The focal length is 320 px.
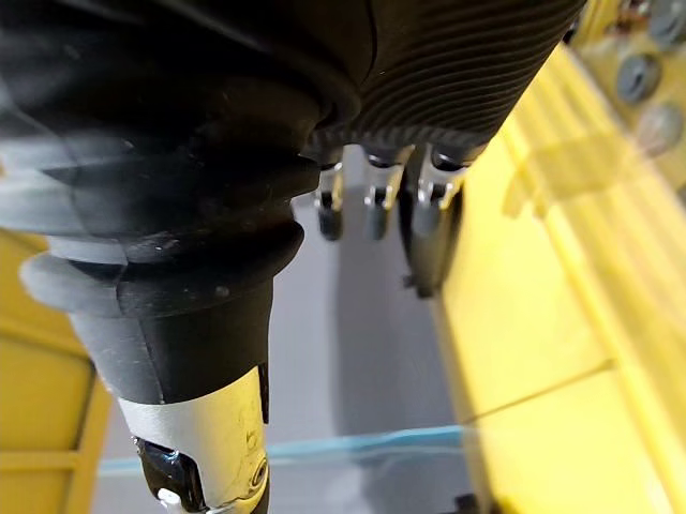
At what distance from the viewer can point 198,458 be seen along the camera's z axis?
0.088 metres

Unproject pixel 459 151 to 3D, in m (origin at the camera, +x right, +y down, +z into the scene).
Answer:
(0.046, -0.044, 0.120)

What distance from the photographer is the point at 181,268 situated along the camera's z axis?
0.197 feet

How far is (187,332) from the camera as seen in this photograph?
0.068 metres

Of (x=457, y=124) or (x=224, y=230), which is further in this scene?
(x=457, y=124)

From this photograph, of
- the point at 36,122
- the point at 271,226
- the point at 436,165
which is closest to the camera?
the point at 36,122

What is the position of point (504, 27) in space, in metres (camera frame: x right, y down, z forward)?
(0.034, -0.049, 0.065)

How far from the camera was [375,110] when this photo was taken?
80 mm

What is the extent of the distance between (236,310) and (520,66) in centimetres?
8.5

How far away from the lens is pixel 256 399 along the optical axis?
3.56 inches

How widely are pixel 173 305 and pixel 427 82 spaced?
73mm

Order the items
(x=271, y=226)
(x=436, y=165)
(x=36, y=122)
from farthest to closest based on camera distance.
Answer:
(x=436, y=165)
(x=271, y=226)
(x=36, y=122)

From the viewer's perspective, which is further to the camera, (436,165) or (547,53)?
(436,165)

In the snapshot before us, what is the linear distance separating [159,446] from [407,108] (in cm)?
10.7

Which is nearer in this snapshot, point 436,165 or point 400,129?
point 400,129

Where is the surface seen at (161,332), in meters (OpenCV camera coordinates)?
(-0.036, 0.013, 0.067)

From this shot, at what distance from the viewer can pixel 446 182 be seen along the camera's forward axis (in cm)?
14.9

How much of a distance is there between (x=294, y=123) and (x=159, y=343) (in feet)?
0.172

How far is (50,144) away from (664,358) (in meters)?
0.264

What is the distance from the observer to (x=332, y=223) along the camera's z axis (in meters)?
0.178

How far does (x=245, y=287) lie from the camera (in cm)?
6.6

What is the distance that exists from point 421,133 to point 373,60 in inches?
1.37

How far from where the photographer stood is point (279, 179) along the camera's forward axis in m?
0.063
